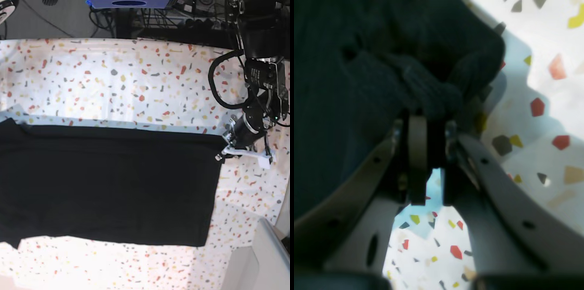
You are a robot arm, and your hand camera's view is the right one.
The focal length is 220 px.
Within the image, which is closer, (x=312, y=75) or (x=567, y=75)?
(x=567, y=75)

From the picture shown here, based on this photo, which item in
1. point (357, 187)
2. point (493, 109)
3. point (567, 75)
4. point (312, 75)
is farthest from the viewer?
point (312, 75)

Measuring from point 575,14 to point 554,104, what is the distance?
4.8cm

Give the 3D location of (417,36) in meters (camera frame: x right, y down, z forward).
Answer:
(-0.015, -0.076, 0.155)

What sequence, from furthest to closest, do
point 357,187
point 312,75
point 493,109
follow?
point 312,75
point 493,109
point 357,187

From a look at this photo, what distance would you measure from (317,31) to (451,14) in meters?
0.158

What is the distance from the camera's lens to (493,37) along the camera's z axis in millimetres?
137

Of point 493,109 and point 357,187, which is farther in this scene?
point 493,109

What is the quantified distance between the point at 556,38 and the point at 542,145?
0.203 feet

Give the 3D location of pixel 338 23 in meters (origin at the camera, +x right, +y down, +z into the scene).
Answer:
(-0.093, -0.113, 0.201)

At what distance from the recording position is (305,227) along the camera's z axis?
2.13 inches

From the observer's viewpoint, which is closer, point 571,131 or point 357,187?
point 357,187

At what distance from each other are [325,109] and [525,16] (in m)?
0.209

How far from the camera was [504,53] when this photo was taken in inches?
5.43

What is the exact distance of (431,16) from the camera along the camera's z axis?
146 millimetres

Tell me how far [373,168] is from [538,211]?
0.057 m

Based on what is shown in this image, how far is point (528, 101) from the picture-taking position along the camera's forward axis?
0.140 meters

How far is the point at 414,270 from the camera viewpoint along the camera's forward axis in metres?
0.242

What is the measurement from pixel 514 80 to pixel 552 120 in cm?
3.4

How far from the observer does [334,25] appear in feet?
0.672

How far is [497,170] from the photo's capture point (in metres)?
0.082

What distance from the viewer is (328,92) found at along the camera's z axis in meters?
0.229

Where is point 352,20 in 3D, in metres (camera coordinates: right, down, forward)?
(-0.076, -0.109, 0.190)
